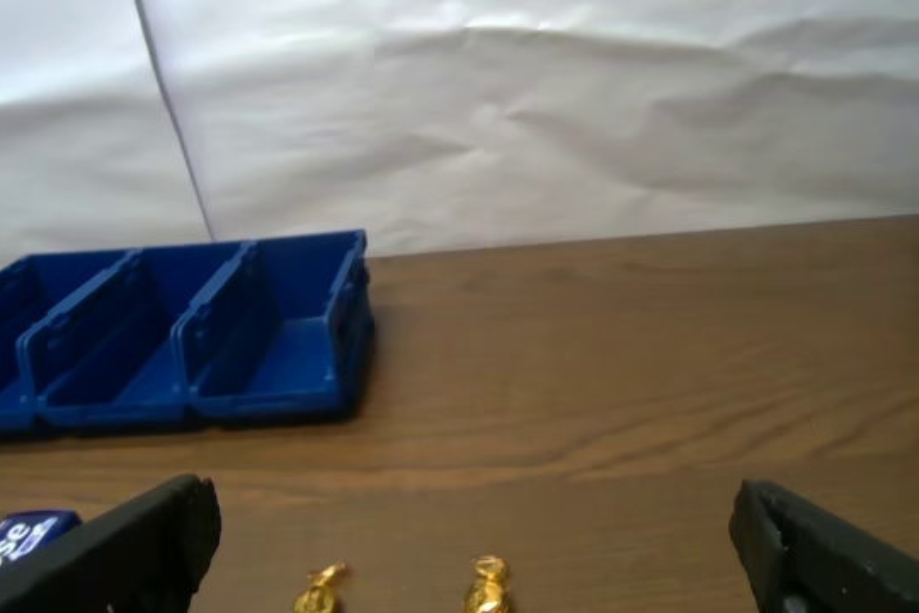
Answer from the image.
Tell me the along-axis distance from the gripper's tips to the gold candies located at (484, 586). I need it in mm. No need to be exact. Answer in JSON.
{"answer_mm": 98}
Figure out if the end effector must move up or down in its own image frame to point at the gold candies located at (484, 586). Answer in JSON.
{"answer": "down"}
